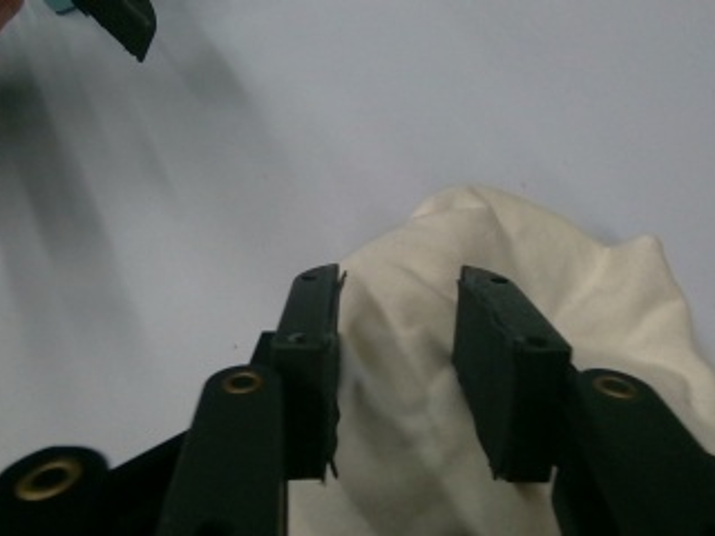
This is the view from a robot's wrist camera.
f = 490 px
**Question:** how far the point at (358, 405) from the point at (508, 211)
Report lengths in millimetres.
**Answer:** 75 mm

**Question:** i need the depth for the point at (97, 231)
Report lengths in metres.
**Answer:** 0.195 m

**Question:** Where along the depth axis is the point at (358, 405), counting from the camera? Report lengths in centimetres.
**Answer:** 10.8 cm

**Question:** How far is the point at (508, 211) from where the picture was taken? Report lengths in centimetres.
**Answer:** 14.5 cm

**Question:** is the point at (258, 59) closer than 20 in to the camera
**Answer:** Yes

